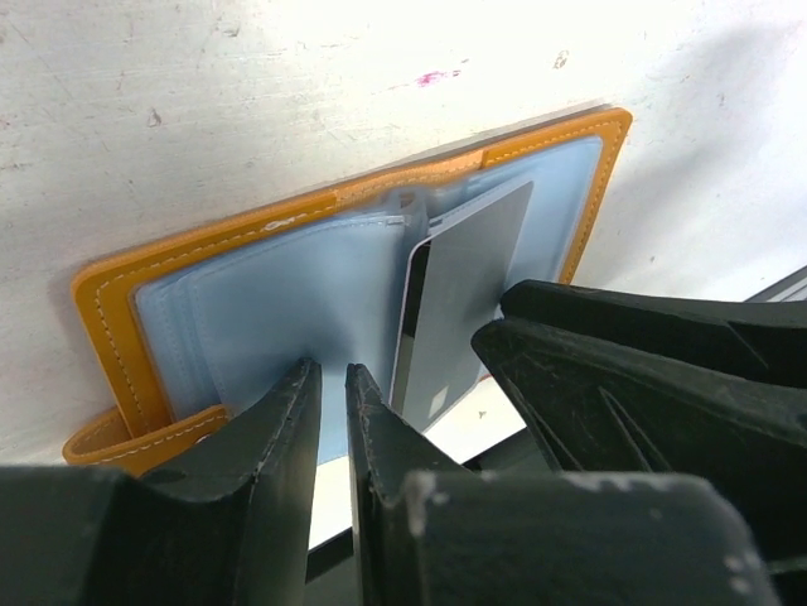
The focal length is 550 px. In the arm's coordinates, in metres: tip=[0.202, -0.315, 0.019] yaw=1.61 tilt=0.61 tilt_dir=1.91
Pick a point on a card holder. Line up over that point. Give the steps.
Card holder: at (146, 429)
Where the gripper would land: (318, 356)
Offset right in the picture ≈ -0.049 m
Offset up in the picture ≈ 0.001 m
Picture right, in the arm's axes = (cos(yaw), sin(yaw)) = (cos(1.61), sin(1.61)) = (-0.039, 0.999)
Picture up, in the arm's axes = (-sin(yaw), cos(yaw)) = (-0.999, -0.039)
Move = offset right × picture right + offset up × picture up = -0.049 × (-0.039, 0.999) + 0.001 × (-0.999, -0.039) = (0.001, -0.049) m
Goal = tip + move = (0.202, -0.315) + (0.001, -0.049) = (0.203, -0.364) m
Length of the move = √(0.001² + (-0.049)²) = 0.049 m
Already lined up (within 0.02 m)? 0.049 ≥ 0.02, so no
